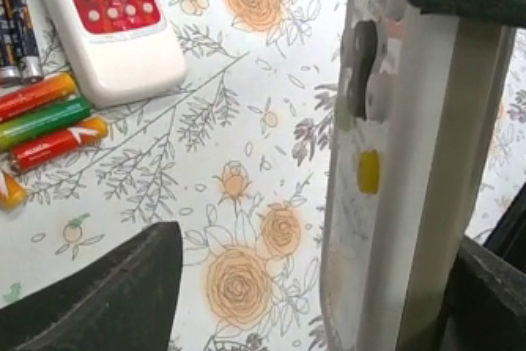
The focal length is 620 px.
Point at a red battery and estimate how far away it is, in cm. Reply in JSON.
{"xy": [46, 148], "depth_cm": 26.0}
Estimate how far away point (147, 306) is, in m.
0.123
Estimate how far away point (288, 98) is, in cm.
37.0
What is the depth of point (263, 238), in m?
0.333
